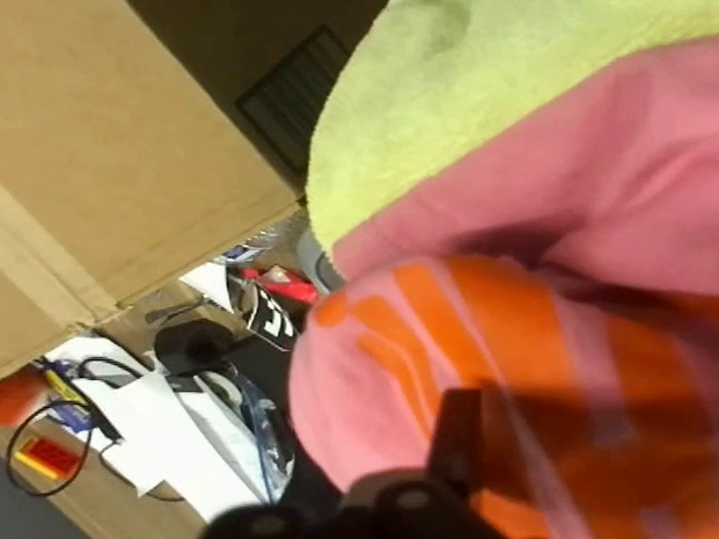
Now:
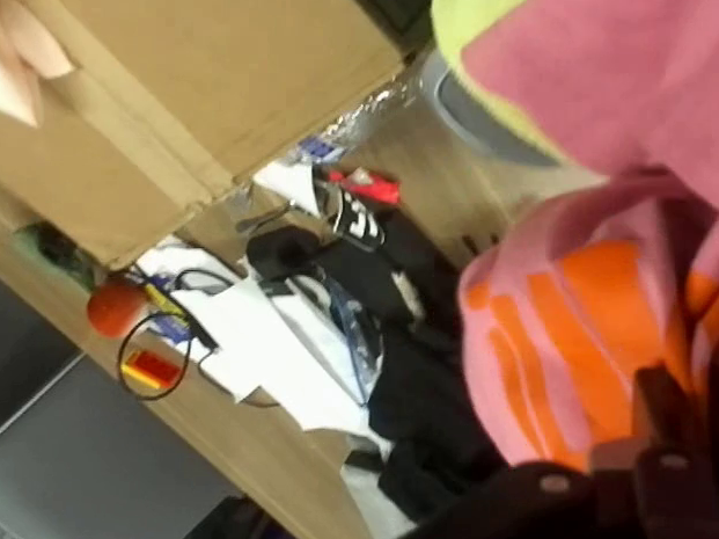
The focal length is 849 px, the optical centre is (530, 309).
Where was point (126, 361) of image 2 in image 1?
[20, 448]
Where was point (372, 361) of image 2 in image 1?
[282, 463]
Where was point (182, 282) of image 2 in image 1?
[85, 370]
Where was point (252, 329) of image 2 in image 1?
[158, 423]
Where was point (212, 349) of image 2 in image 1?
[114, 440]
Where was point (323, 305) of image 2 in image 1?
[233, 403]
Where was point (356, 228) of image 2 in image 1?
[270, 327]
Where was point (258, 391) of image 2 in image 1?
[163, 485]
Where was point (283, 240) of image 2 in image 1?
[193, 333]
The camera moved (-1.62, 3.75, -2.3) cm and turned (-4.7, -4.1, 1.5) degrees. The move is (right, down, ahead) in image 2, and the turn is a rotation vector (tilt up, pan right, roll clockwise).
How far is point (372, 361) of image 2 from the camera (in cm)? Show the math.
Same point in image 1: (282, 463)
Lens distortion: small
Without the rotation = (282, 463) rotated by (4.7, 4.1, -1.5) degrees = (352, 395)
Parallax in y = 395 - 361 = 34 px
Pixels from centre = 395 - 309 = 86 px
Depth = (focal length * move down - pixels from centre * move ahead) / parallax = (849 * 3.75 - 86 * (-2.3)) / 34 = (3183.75 - (-197.8)) / 34 = 3381.55 / 34 = 99.5 cm
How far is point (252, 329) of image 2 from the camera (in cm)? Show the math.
Same point in image 1: (158, 423)
Lens distortion: small
Without the rotation = (158, 423) rotated by (4.7, 4.1, -1.5) degrees = (233, 359)
Parallax in y = 359 - 329 = 30 px
Pixels from centre = 359 - 309 = 50 px
Depth = (focal length * move down - pixels from centre * move ahead) / parallax = (849 * 3.75 - 50 * (-2.3)) / 30 = (3183.75 - (-115)) / 30 = 3298.75 / 30 = 110.0 cm
